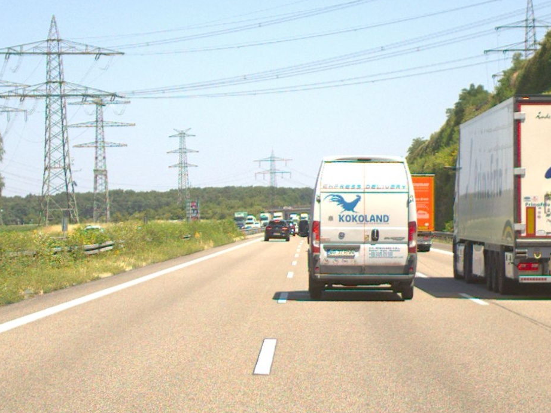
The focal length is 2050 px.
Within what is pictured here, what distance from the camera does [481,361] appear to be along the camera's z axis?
71.4 ft

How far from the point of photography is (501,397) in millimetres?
17560

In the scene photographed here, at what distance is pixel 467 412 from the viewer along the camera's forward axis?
52.2 ft

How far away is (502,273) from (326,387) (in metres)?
27.7

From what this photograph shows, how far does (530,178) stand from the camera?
131ft

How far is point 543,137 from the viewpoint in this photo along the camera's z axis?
38.5 meters

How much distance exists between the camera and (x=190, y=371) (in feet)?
66.5

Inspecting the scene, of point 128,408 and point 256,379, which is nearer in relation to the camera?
point 128,408

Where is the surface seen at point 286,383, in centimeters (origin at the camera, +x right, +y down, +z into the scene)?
(10, 162, 1878)

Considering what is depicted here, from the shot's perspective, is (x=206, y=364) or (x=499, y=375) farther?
(x=206, y=364)

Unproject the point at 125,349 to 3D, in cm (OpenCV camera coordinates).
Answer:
(-172, 163, 2349)

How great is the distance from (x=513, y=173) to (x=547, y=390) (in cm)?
2558

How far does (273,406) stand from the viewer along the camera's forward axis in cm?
1653

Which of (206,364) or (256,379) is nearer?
(256,379)

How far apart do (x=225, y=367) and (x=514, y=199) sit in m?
23.6

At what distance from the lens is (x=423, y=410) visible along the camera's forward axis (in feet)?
53.3

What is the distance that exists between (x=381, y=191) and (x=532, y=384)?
18.7 meters

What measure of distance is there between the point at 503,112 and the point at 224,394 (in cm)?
2854

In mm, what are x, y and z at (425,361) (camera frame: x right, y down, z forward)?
(1583, 1630, 21702)

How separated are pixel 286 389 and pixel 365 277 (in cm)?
1949

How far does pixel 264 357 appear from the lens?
22328mm

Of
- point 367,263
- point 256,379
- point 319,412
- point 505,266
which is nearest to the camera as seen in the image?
point 319,412

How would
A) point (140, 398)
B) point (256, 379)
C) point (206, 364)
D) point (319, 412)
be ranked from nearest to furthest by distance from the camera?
1. point (319, 412)
2. point (140, 398)
3. point (256, 379)
4. point (206, 364)
